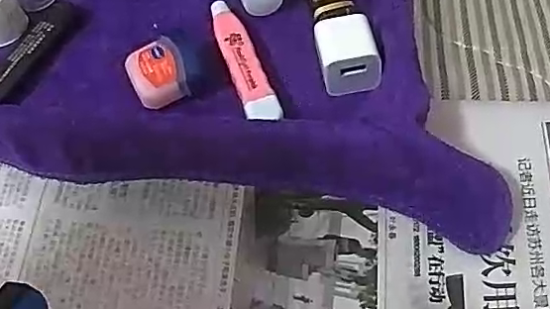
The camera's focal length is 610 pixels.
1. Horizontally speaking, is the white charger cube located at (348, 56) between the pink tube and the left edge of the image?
no
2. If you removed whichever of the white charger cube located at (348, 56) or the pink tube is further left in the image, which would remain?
the white charger cube
